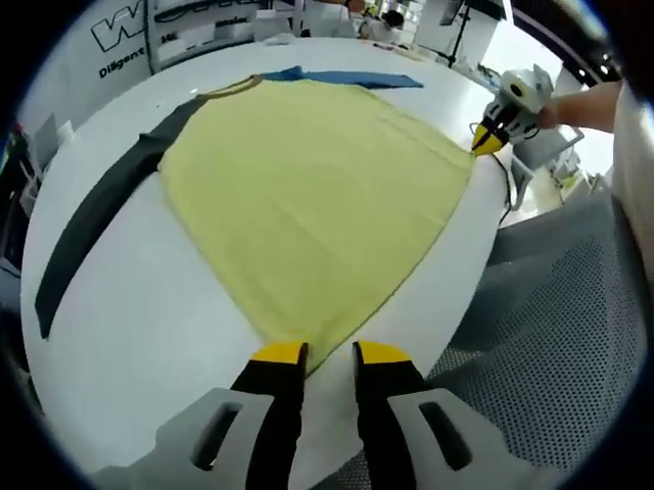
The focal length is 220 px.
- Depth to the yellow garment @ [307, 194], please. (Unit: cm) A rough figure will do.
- about 19 centimetres
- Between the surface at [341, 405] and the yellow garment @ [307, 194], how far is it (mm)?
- about 170 millimetres
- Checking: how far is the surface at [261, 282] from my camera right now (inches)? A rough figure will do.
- about 6 inches
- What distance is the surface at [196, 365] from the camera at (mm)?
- about 109 millimetres
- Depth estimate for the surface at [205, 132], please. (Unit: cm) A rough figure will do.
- about 22 centimetres
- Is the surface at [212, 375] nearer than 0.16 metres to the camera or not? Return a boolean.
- true
